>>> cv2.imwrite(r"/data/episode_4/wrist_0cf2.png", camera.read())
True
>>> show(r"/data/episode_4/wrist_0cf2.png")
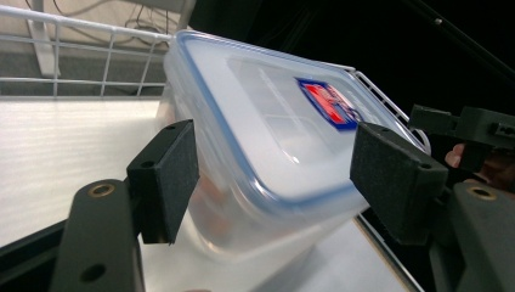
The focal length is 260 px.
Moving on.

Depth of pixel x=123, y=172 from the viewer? 0.363m
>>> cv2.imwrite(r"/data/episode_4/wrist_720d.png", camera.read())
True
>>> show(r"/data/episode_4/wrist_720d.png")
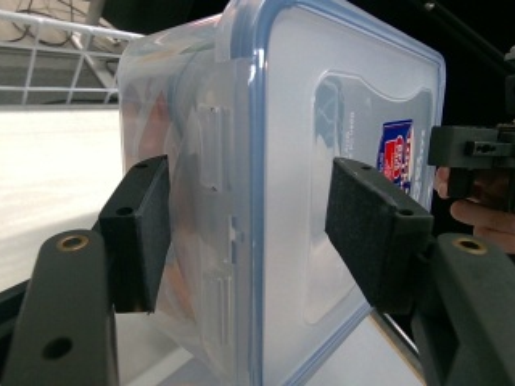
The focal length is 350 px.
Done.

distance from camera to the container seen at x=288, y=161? 0.118m
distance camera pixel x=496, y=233 0.256m
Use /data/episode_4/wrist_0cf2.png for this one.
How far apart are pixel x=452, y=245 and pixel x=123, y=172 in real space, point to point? 0.379m
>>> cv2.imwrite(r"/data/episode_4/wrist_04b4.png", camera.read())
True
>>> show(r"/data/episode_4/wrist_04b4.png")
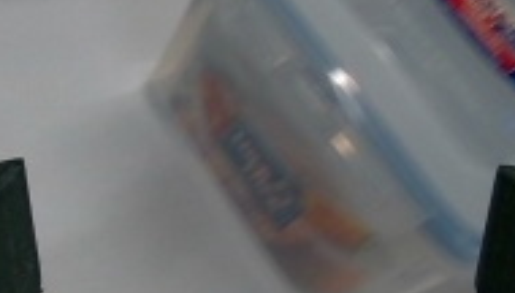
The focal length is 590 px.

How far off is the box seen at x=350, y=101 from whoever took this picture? 0.155m
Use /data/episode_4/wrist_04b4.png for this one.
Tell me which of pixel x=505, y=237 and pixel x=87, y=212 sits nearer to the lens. Pixel x=505, y=237
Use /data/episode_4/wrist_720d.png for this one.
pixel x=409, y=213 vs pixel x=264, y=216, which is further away Pixel x=264, y=216
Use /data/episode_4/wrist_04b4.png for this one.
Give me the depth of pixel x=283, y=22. 0.164m
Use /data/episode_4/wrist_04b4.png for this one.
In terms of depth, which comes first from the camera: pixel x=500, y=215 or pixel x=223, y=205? Pixel x=500, y=215
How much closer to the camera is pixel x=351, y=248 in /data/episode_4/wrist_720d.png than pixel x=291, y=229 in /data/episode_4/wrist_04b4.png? 0.083m
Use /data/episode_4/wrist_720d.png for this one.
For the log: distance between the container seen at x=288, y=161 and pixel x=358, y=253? 0.038m
